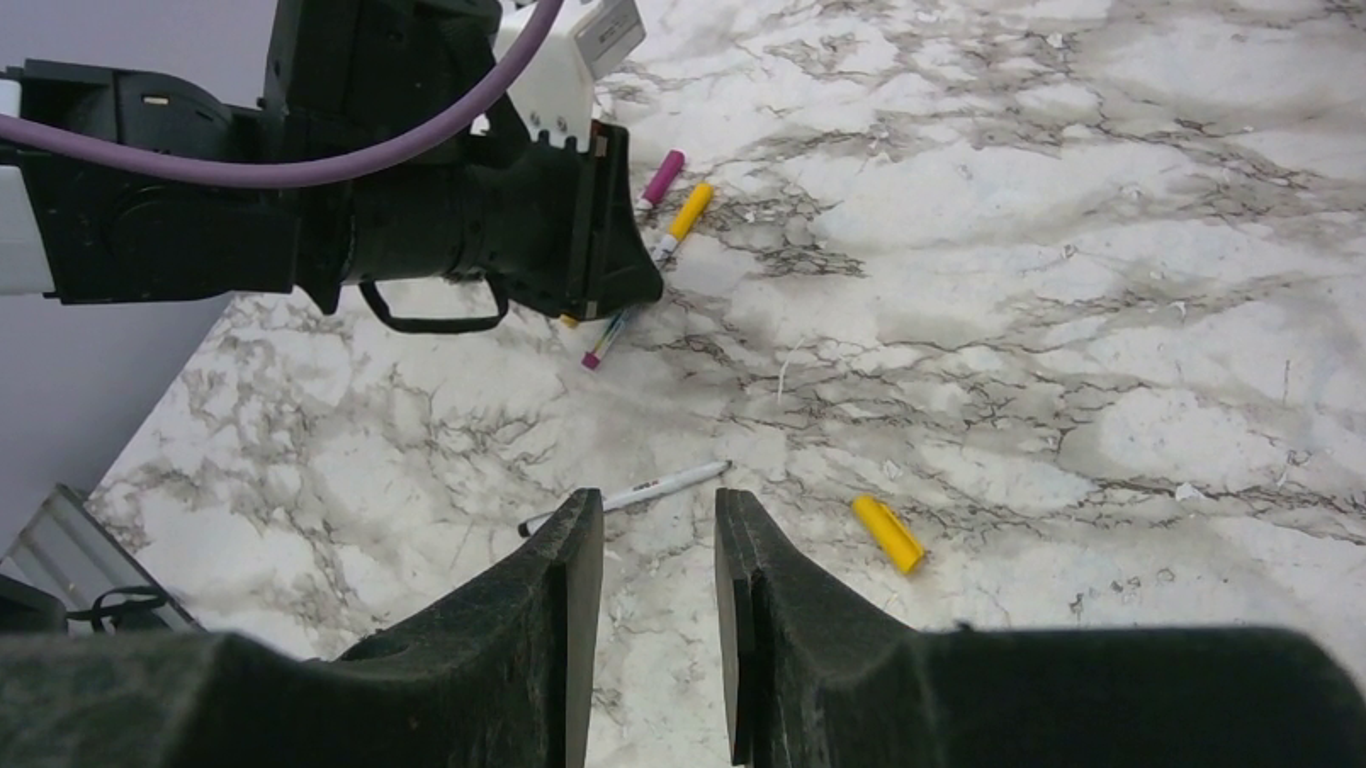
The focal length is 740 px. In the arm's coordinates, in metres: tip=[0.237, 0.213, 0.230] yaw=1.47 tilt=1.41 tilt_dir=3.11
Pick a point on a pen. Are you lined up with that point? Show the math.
Pen: pixel (666, 485)
Spot straight below the gripper: (866, 676)
Error right in the image: about -0.094 m
Error up in the image: about 0.106 m
Image right, in the arm's axes = (cos(yaw), sin(yaw)) = (cos(1.47), sin(1.47)) = (0.101, 0.995)
Image up, in the arm's axes = (-sin(yaw), cos(yaw)) = (-0.995, 0.101)
Move = error right * image right + error up * image up = -0.094 * (0.101, 0.995) + 0.106 * (-0.995, 0.101) = (-0.115, -0.083) m
New position = tip + move = (0.237, 0.213) + (-0.115, -0.083) = (0.122, 0.130) m
Length of the move = sqrt((-0.115)^2 + (-0.083)^2) = 0.142 m
Lined up (within 0.02 m)? 0.142 >= 0.02, so no
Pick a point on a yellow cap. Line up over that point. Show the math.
Yellow cap: pixel (897, 542)
Spot straight below the gripper: (866, 676)
Error right in the image: about 0.024 m
Error up in the image: about 0.055 m
Image right, in the arm's axes = (cos(yaw), sin(yaw)) = (cos(1.47), sin(1.47)) = (0.101, 0.995)
Image up, in the arm's axes = (-sin(yaw), cos(yaw)) = (-0.995, 0.101)
Move = error right * image right + error up * image up = 0.024 * (0.101, 0.995) + 0.055 * (-0.995, 0.101) = (-0.052, 0.029) m
New position = tip + move = (0.237, 0.213) + (-0.052, 0.029) = (0.185, 0.242) m
Length of the move = sqrt((-0.052)^2 + 0.029^2) = 0.060 m
Lined up to begin with (within 0.02 m)? 0.060 >= 0.02, so no
